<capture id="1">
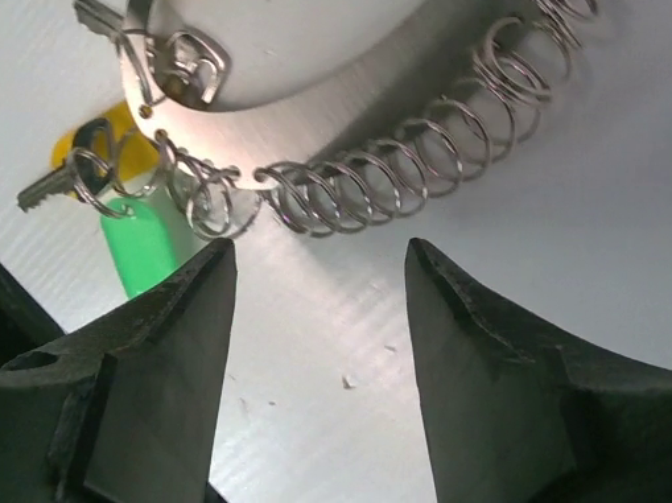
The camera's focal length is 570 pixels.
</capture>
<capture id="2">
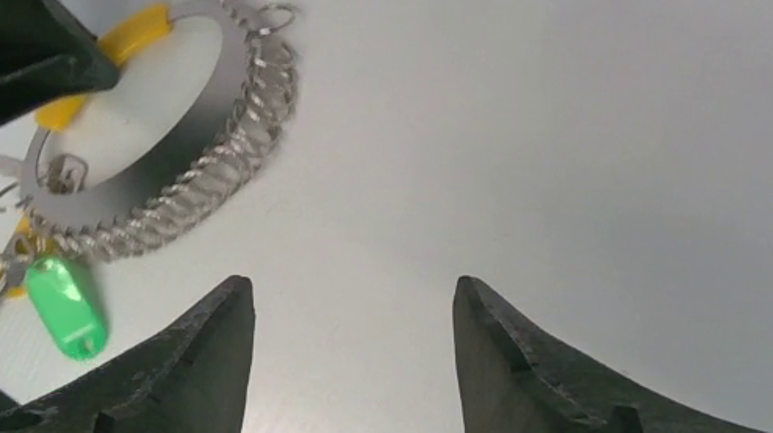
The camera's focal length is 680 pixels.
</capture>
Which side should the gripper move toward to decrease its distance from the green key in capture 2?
left
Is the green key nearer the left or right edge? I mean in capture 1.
left
